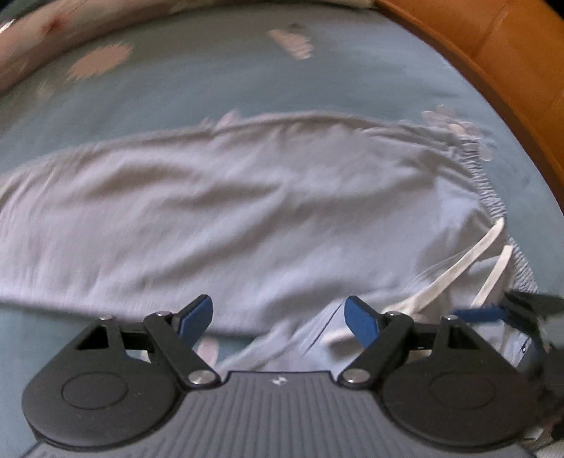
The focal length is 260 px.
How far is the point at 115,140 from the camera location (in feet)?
0.842

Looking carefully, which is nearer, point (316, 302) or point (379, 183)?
point (316, 302)

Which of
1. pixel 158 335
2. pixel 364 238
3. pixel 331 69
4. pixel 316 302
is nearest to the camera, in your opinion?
pixel 158 335

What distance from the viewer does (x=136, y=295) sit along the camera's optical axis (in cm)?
20.1

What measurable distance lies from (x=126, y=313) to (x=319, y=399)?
20.2 centimetres

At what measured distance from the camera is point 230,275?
22.2cm

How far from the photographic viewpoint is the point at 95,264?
204 millimetres

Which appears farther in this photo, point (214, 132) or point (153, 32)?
point (153, 32)

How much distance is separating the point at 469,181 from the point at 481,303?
0.558 ft

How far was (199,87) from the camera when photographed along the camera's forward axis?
12.18 inches

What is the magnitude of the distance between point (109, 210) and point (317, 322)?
227 mm

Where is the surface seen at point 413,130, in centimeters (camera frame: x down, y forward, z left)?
(-15.2, 32.8, -19.2)

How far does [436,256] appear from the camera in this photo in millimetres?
249

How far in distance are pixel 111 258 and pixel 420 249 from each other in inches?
12.16

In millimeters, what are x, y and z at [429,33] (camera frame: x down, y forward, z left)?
(-585, 499, -429)

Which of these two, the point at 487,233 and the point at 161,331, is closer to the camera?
the point at 161,331

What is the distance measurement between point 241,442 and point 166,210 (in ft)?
0.758

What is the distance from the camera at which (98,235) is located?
8.44 inches

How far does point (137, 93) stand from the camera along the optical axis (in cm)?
29.4

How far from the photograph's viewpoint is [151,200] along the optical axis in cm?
23.7

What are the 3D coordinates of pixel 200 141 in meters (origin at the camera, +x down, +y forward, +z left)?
(-0.104, 0.271, 0.091)

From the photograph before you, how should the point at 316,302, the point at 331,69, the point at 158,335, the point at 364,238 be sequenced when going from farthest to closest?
the point at 331,69 → the point at 364,238 → the point at 316,302 → the point at 158,335

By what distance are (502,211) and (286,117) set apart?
325 millimetres
